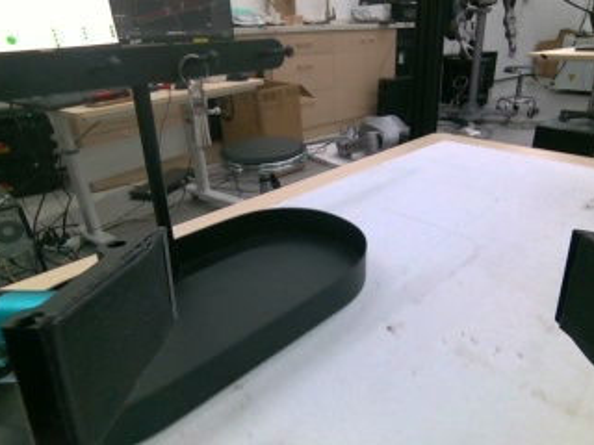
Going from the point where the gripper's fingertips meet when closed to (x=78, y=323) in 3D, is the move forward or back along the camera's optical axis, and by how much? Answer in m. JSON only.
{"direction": "back", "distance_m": 0.049}

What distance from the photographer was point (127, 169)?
2.059m

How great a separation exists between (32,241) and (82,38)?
77.2cm

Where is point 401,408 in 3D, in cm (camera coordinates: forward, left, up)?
(23.1, -6.2, -10.9)

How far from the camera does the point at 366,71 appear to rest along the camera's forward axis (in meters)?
3.449

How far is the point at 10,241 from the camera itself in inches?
56.97

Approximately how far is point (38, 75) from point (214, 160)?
240.3 centimetres

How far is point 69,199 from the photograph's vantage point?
2.347 metres

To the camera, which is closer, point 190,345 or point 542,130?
point 190,345

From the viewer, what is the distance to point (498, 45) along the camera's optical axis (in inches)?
168.06

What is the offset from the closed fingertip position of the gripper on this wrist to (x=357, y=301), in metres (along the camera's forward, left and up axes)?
(0.213, -0.032, -0.057)

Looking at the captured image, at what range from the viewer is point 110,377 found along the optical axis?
0.231 ft

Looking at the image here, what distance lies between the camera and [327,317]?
0.306 metres

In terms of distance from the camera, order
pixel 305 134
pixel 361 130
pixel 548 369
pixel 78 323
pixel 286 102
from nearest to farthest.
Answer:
pixel 78 323 < pixel 548 369 < pixel 286 102 < pixel 361 130 < pixel 305 134

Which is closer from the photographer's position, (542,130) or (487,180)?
(487,180)

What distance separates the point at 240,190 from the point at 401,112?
72.95 inches

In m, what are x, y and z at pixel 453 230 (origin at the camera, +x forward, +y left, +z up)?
(0.425, -0.170, -0.009)

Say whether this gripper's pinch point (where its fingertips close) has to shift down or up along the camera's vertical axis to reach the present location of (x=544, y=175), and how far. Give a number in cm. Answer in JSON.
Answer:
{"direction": "up", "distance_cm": 7.6}

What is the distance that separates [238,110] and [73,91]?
2.226 meters

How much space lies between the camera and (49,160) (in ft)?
8.053

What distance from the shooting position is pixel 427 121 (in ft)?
6.519

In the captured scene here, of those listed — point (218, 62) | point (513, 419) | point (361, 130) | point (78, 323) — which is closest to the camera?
point (78, 323)

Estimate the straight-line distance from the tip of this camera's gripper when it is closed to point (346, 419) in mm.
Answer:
157

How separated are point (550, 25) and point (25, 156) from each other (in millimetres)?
5314

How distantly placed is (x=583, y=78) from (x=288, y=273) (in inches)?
216.41

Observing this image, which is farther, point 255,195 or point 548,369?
point 255,195

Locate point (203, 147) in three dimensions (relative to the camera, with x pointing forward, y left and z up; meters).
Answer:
(2.087, 0.471, 0.383)
